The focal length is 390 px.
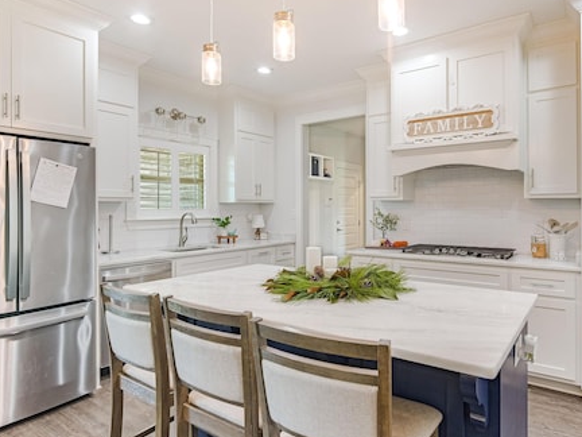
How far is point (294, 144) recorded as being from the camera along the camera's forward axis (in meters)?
5.10

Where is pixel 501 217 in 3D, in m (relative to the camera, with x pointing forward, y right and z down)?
(3.42, 1.97, -0.01)

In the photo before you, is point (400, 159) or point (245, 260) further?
point (245, 260)

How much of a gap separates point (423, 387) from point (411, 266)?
214 cm

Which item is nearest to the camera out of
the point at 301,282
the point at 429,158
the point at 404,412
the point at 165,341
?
the point at 404,412

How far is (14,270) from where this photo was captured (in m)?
2.65

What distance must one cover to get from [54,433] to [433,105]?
142 inches

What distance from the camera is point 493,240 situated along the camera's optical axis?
3.48 m

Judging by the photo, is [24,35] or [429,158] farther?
[429,158]

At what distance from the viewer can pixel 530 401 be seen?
8.48 ft

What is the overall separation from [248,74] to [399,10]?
3.13m

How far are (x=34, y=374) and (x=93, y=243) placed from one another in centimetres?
90

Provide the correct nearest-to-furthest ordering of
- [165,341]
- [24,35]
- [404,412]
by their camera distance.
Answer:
[404,412]
[165,341]
[24,35]

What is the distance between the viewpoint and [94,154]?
3056 mm

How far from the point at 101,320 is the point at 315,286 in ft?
7.16

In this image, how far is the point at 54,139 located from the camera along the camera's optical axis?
293 cm

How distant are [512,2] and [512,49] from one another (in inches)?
15.6

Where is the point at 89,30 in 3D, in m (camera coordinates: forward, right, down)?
(3.08, -1.46, -1.39)

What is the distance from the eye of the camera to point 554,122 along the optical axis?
2887mm

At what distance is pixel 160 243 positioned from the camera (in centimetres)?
441

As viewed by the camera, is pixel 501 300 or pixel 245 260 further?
pixel 245 260

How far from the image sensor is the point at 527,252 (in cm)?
326

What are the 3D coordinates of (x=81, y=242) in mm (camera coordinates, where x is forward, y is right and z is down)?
(2954, -1450, 165)
